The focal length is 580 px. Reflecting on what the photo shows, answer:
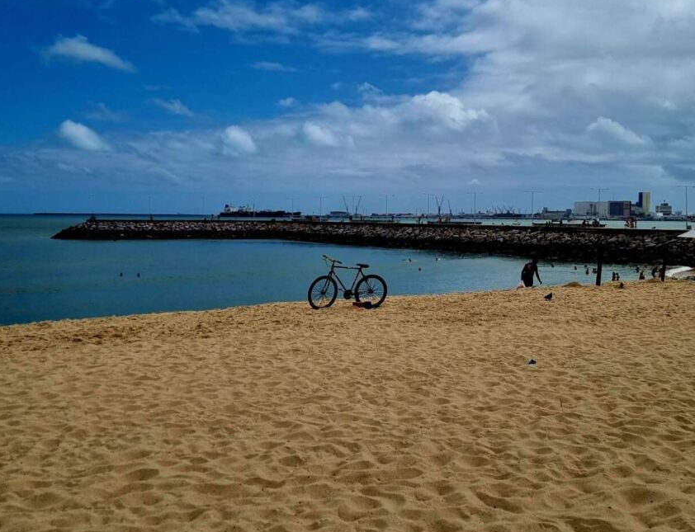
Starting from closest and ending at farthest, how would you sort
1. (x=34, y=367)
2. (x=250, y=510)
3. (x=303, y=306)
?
(x=250, y=510), (x=34, y=367), (x=303, y=306)

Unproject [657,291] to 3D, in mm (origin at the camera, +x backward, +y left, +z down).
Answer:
(-16237, -8814, 735)

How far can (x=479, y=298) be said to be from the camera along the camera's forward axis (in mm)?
16333

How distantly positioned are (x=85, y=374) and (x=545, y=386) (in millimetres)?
5730

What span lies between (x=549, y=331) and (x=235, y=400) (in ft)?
20.0

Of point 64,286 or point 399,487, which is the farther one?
point 64,286

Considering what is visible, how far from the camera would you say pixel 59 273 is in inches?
1416

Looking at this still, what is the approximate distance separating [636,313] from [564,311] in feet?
4.80

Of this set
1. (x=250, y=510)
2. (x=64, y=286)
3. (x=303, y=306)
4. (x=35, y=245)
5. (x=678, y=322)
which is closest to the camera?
(x=250, y=510)

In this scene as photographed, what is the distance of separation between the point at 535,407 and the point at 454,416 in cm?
89

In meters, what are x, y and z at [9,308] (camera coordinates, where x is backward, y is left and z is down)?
(-22.38, 12.77, 1.64)

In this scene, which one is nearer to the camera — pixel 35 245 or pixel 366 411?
pixel 366 411

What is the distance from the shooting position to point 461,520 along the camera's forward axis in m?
3.68

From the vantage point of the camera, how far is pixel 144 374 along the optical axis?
755 cm

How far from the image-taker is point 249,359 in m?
8.36

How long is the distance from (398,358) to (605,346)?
10.5 feet

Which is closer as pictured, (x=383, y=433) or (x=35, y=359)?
(x=383, y=433)

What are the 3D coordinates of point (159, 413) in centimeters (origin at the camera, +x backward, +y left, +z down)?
(-592, 190, 150)

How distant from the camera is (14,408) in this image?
6241 mm

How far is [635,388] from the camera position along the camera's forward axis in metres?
6.41

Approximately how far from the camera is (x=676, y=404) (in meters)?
5.80

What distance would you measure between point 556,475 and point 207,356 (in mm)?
5611

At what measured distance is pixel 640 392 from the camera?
20.5 ft
